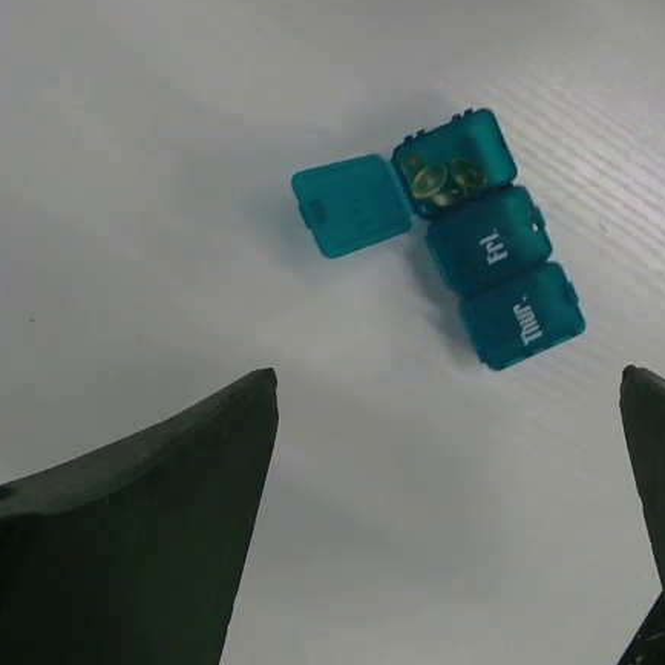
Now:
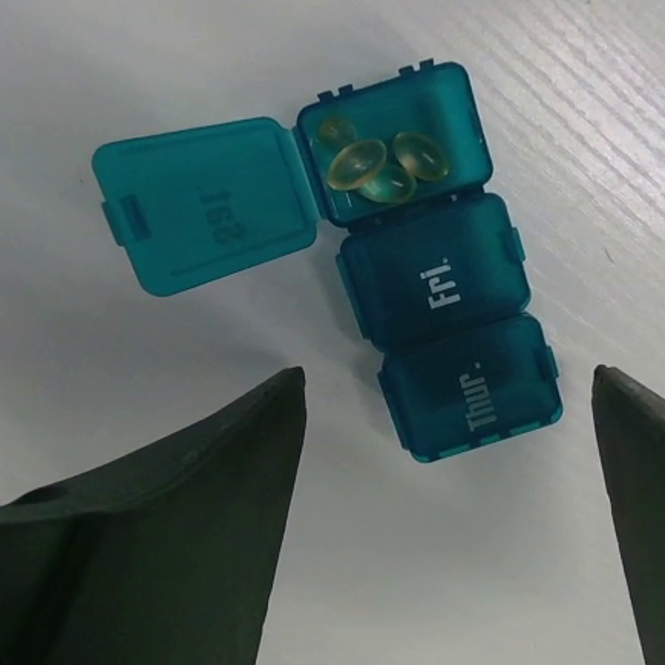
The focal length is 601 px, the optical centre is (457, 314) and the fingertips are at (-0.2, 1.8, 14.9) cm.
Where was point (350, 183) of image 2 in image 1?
[426, 192]
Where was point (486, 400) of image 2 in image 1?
[533, 321]
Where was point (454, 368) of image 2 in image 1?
[509, 302]
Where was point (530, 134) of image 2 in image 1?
[537, 151]
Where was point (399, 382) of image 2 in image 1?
[473, 315]
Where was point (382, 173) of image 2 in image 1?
[445, 186]
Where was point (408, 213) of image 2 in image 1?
[466, 204]
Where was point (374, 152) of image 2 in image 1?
[439, 172]
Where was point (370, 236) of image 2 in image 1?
[444, 221]
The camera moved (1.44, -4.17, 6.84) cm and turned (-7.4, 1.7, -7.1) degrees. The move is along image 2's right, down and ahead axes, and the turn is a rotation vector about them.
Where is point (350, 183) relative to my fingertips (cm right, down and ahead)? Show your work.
Same point in image 1: (426, 192)
Lens distortion: small
Corrected for the turn = (426, 192) rotated by (7.4, -1.7, 7.1) degrees = (428, 104)
Disparity in y = 104 - 183 = -79 px
Pixels from centre = 104 - 314 = -210 px
Depth = (focal length * move down - pixels from centre * move ahead) / disparity = (601 * (-4.17) - (-210) * 6.84) / (-79) = (-2506.17 - (-1436.4)) / (-79) = -1069.77 / (-79) = 13.5 cm
Right of the camera = (x - centre x) * depth / focal length = (350 - 457) * 13.5 / 601 = -2.4 cm
Down from the camera = (y - centre y) * depth / focal length = (183 - 314) * 13.5 / 601 = -2.9 cm
Offset = (right, down, depth) - fingertips = (-2.4, -2.9, 13.5) - (-0.2, 1.8, 14.9) = (-2.2, -4.7, -1.4) cm
If I closed now, would that point be between the fingertips? no
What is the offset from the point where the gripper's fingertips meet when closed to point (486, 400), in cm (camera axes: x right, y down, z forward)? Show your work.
Same point in image 1: (533, 321)
Lens distortion: small
Corrected for the turn = (533, 321) rotated by (7.4, -1.7, 7.1) degrees = (519, 252)
Disparity in y = 252 - 400 = -148 px
Pixels from centre = 252 - 314 = -62 px
Depth = (focal length * move down - pixels from centre * move ahead) / disparity = (601 * (-4.17) - (-62) * 6.84) / (-148) = (-2506.17 - (-424.08)) / (-148) = -2082.09 / (-148) = 14.1 cm
Right of the camera = (x - centre x) * depth / focal length = (486 - 457) * 14.1 / 601 = 0.7 cm
Down from the camera = (y - centre y) * depth / focal length = (400 - 314) * 14.1 / 601 = 2.0 cm
Offset = (right, down, depth) - fingertips = (0.7, 2.0, 14.1) - (-0.2, 1.8, 14.9) = (0.9, 0.2, -0.8) cm
If I closed now, would that point be between the fingertips? yes
